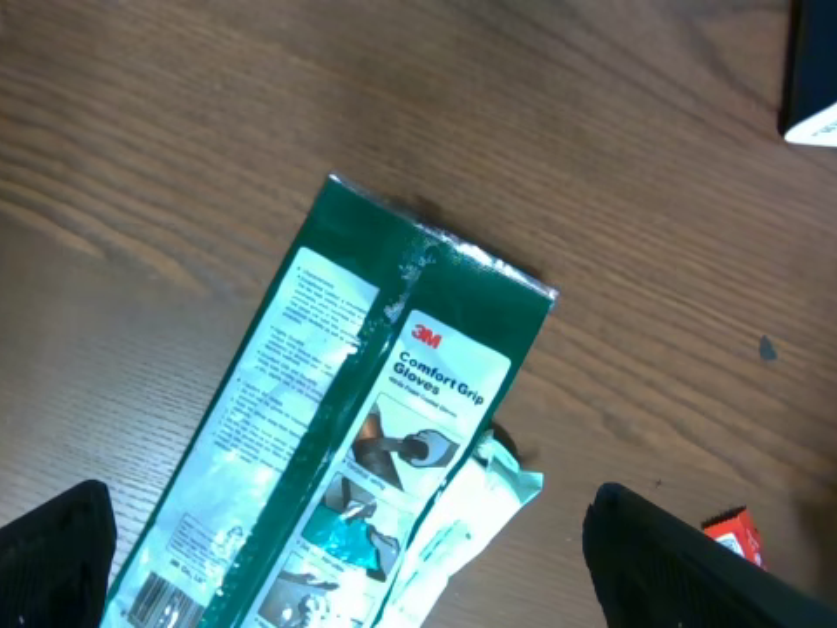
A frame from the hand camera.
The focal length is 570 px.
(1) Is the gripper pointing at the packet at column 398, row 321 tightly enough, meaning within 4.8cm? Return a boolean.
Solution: False
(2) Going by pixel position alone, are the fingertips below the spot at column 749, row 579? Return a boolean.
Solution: False
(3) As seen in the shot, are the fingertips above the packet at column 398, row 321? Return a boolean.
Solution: False
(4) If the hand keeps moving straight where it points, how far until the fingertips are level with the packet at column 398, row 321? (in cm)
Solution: 19.6
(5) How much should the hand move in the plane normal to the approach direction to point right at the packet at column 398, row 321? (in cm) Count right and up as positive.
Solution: (2.8, -6.3)
